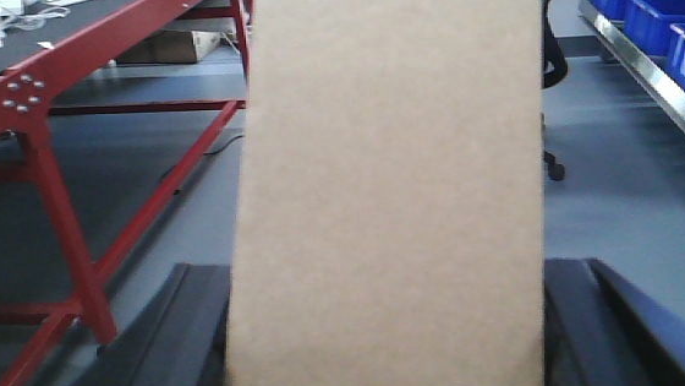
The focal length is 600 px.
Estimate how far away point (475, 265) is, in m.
0.086
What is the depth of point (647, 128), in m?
2.372
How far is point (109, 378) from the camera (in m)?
0.076
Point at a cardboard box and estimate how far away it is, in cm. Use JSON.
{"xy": [392, 143], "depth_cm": 8.9}
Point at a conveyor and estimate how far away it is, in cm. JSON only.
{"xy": [99, 14], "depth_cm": 161.6}
